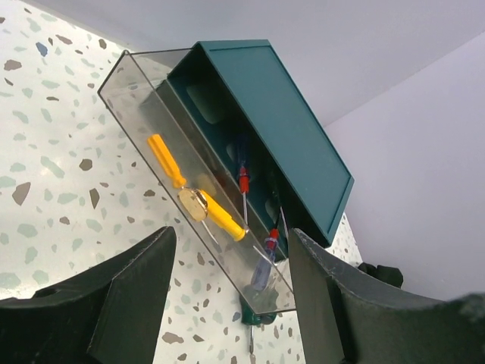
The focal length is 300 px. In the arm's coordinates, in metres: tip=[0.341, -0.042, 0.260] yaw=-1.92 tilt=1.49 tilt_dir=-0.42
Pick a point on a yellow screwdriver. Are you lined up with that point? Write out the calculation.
Yellow screwdriver: pixel (201, 206)
Spot straight below the gripper: (66, 314)
Error right in the image ≈ 0.061 m
Error up in the image ≈ 0.096 m
Image right, in the arm's axes = (cos(yaw), sin(yaw)) = (cos(-1.92), sin(-1.92)) = (-0.342, -0.940)
Image up, in the arm's axes = (-sin(yaw), cos(yaw)) = (0.940, -0.342)
Move = error right × image right + error up × image up = 0.061 × (-0.342, -0.940) + 0.096 × (0.940, -0.342) = (0.069, -0.090) m
Goal = tip + move = (0.341, -0.042) + (0.069, -0.090) = (0.410, -0.132) m
Length of the move = √(0.069² + (-0.090)²) = 0.113 m
Lined up (within 0.02 m)? 0.113 ≥ 0.02, so no
